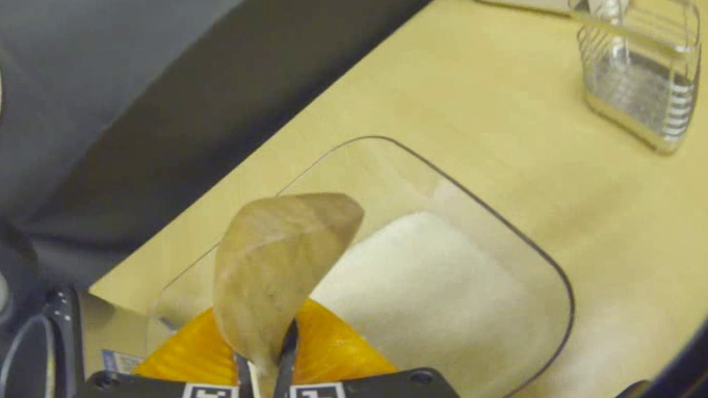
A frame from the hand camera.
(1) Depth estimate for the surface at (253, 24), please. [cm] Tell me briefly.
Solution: It's about 36.1 centimetres away.
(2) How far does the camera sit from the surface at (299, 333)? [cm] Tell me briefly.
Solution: 11.2 centimetres.
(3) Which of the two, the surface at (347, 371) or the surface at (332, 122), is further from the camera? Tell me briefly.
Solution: The surface at (332, 122), it's more distant.
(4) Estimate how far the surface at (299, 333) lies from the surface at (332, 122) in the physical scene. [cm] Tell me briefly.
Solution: Straight line: 33.1 centimetres.
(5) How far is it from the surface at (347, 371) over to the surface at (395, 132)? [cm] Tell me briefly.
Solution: Around 28.7 centimetres, point to point.
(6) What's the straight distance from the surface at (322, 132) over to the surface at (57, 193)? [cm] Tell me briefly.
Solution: Around 46.0 centimetres, point to point.
